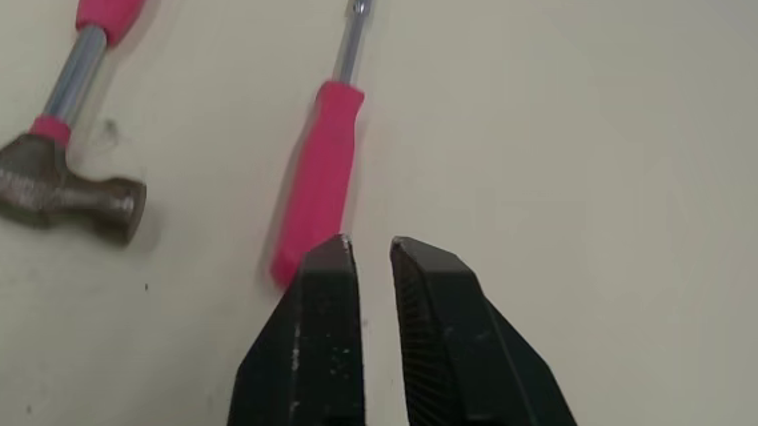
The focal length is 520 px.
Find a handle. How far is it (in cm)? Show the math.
Pixel: (324, 168)
Opposite edges: (294, 180), (347, 193)
Size in the image = sqrt((347 - 294)**2 + (193 - 180)**2) = 55 px
Real size ~ 1.9 cm
Depth = focal length * real size / size in the image = 520 * 1.9 / 55 = 18.0 cm
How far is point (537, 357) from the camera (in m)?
0.066
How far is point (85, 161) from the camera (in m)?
0.175
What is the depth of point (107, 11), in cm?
18.9
